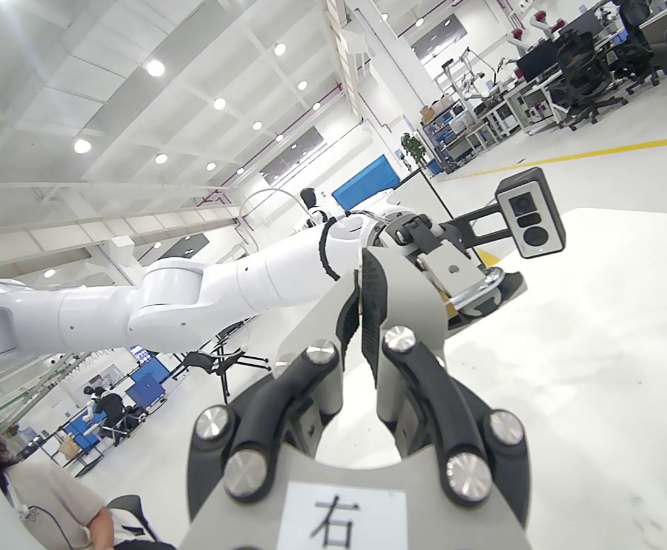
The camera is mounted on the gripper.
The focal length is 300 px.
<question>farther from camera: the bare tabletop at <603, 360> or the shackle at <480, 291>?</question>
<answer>the bare tabletop</answer>
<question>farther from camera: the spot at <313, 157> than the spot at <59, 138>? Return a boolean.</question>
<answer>true</answer>
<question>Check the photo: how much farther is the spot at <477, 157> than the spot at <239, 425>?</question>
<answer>17.3 feet</answer>
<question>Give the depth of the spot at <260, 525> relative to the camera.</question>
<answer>0.2 feet</answer>
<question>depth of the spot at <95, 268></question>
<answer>17.5 feet</answer>
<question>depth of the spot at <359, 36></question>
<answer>14.6 feet</answer>
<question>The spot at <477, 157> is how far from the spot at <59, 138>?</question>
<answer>20.6 feet</answer>
